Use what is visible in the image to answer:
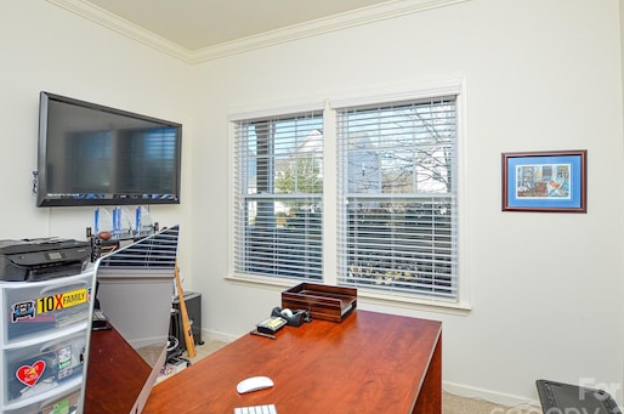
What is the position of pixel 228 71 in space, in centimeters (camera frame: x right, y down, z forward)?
(-83, -136, 353)

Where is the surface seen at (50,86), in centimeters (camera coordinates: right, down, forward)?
(-190, -88, 260)

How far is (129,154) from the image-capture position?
2.99 m

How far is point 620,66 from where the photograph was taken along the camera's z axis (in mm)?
2143

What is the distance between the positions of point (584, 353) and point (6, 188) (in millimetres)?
3872

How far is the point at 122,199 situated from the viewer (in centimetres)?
295

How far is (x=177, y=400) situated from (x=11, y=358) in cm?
149

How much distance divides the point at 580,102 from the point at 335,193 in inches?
70.8

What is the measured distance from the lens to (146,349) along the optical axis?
3.03ft

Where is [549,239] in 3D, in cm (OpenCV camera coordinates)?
(156, 21, 235)

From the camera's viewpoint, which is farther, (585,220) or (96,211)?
(96,211)

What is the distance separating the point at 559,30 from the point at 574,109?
0.54 metres

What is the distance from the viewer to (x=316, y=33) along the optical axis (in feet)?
10.1

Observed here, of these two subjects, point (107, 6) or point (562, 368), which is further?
point (107, 6)

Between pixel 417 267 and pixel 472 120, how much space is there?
3.82ft

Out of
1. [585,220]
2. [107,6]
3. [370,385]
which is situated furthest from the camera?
[107,6]

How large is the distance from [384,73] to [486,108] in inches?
32.3

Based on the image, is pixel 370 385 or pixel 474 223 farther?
pixel 474 223

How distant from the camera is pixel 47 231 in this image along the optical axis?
8.63ft

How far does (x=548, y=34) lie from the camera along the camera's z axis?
231 cm

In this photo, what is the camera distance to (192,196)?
3.78 m

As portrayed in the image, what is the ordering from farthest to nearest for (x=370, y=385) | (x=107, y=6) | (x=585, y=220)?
1. (x=107, y=6)
2. (x=585, y=220)
3. (x=370, y=385)

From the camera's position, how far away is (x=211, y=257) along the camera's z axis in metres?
3.69
